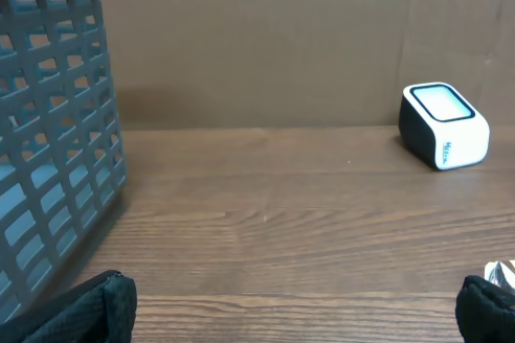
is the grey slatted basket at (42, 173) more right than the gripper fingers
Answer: No
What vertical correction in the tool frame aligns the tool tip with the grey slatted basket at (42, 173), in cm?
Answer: Down 4.4 cm
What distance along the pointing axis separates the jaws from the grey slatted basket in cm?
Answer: 16.1 cm
